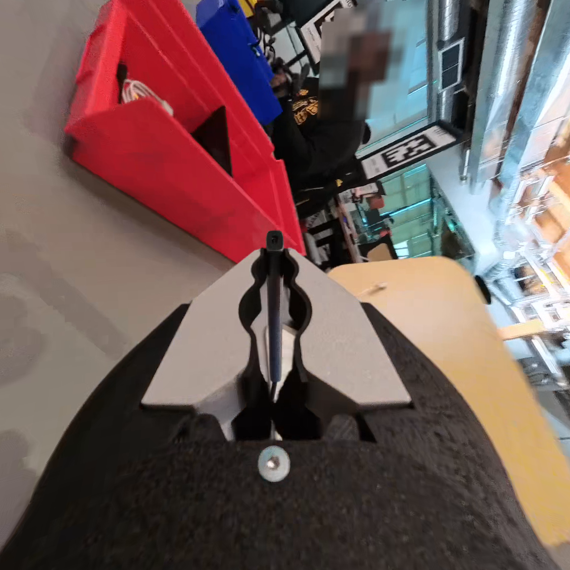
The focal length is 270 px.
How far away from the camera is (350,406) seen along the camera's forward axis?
6.5 centimetres

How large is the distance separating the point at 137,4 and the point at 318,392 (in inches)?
16.56

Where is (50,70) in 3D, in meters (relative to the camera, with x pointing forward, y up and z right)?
(0.229, 0.192, -0.211)

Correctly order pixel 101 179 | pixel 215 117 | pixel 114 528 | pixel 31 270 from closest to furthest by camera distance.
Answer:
pixel 114 528 → pixel 31 270 → pixel 101 179 → pixel 215 117

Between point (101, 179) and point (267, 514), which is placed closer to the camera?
point (267, 514)

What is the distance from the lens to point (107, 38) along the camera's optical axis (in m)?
0.23

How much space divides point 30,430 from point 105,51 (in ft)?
0.97

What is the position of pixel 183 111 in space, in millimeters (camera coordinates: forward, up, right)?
(374, 251, -147)

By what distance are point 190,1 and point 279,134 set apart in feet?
1.66

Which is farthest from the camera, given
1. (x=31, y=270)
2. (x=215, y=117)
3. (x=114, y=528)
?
(x=215, y=117)

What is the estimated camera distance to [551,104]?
2.76 meters

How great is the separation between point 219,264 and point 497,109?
477.0cm

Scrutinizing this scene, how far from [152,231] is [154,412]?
0.854 ft

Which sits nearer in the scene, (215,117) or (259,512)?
(259,512)

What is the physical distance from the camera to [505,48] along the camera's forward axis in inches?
112.92

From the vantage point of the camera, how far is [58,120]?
22.1 cm

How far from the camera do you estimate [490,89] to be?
3317 mm

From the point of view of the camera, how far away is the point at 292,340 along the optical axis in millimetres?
517

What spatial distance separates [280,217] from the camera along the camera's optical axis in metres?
0.45

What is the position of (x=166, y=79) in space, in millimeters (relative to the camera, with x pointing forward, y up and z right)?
(337, 268, -155)

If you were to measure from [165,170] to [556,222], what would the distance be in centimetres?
596.4

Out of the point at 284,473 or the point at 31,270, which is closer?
the point at 284,473

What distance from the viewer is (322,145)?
45.74 inches
